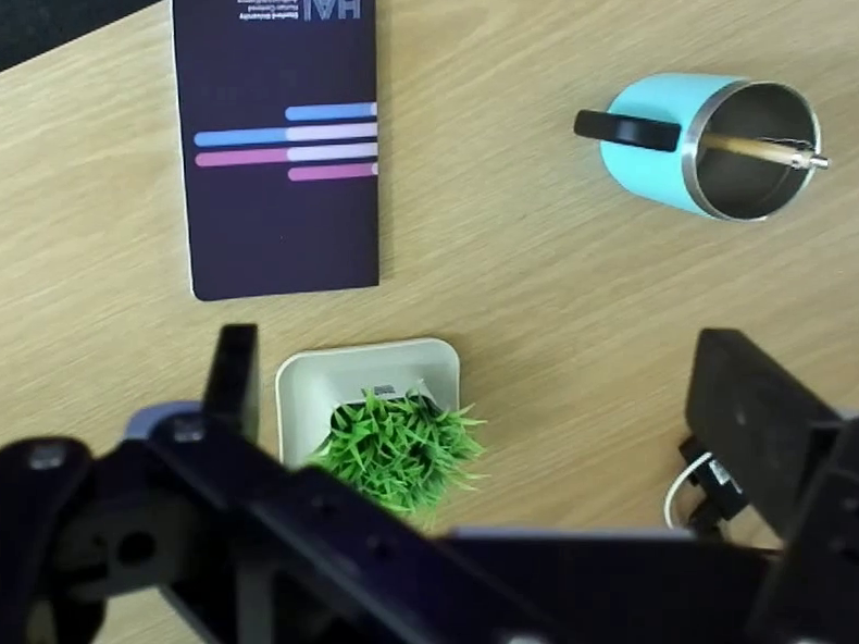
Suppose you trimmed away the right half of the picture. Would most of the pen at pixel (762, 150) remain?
no

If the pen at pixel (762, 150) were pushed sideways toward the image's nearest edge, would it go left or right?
right

